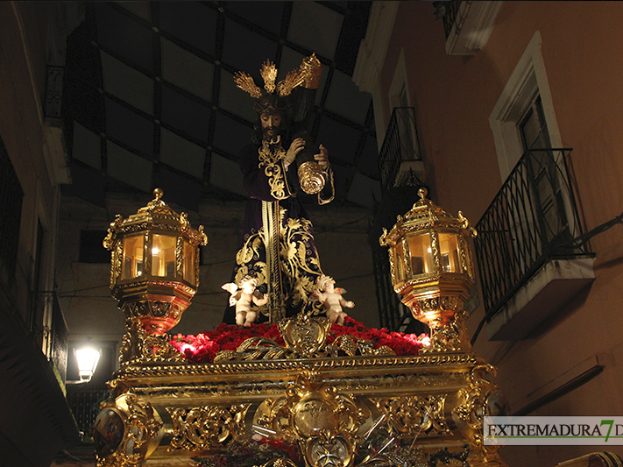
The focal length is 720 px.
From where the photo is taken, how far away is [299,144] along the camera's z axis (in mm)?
3898

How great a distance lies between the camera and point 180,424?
289cm

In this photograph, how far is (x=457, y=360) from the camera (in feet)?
9.97

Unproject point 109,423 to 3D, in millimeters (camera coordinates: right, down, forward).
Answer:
(-778, 731, 2787)

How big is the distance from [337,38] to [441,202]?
2.88 m

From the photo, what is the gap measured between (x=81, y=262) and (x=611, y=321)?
8960mm

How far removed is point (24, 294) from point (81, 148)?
3702 millimetres

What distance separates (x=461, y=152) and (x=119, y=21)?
472 cm

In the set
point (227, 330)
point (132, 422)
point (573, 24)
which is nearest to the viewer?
point (132, 422)

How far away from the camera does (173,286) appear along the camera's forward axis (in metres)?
3.18

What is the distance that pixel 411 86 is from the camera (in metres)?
7.49

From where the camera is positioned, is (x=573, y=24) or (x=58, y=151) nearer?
(x=573, y=24)

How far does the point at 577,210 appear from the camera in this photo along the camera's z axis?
166 inches

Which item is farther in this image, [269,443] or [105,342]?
[105,342]

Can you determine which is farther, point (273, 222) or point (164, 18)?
point (164, 18)

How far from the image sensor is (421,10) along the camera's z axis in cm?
704

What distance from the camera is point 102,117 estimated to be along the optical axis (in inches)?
392

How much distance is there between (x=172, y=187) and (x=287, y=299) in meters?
7.46

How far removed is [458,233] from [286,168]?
1.06 m

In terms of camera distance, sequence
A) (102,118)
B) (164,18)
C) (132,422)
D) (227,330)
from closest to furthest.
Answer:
(132,422) < (227,330) < (164,18) < (102,118)

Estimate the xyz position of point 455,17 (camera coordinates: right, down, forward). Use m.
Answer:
(1.11, -1.67, 5.56)

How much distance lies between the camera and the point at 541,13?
4663 mm

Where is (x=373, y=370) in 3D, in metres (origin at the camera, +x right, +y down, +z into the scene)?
(0.26, 0.57, 3.03)
